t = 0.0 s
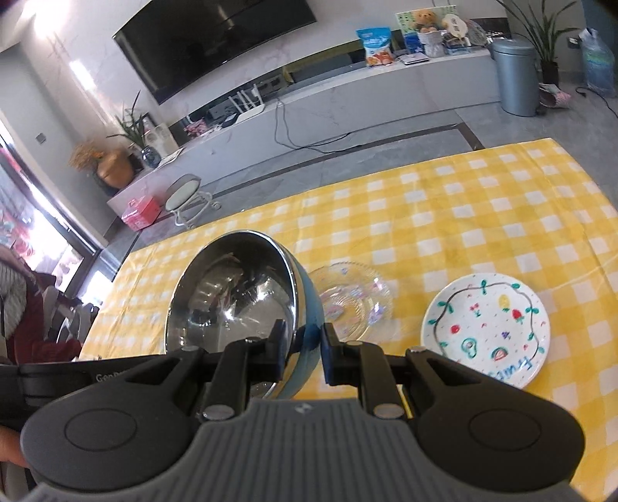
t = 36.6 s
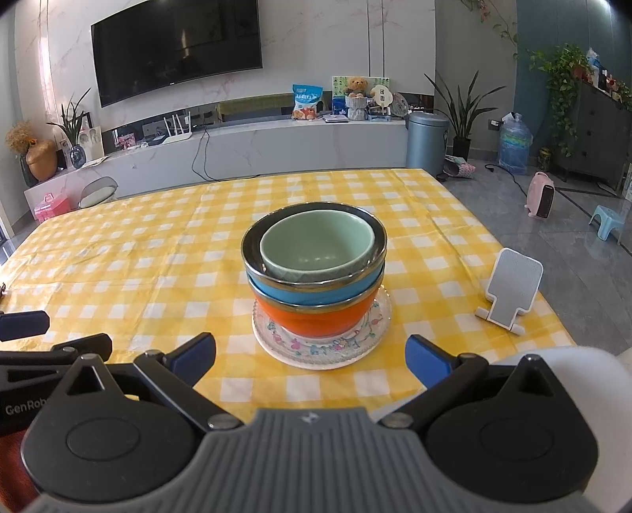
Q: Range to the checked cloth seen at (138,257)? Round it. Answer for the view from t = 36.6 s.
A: The checked cloth seen at (138,257) sits about 18in away.
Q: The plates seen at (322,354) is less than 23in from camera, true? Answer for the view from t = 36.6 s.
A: yes
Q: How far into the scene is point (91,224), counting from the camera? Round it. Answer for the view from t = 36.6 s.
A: That's 23in.
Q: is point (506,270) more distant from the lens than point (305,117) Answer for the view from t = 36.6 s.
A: no
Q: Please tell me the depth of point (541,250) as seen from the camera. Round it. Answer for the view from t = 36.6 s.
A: Close to 43in.
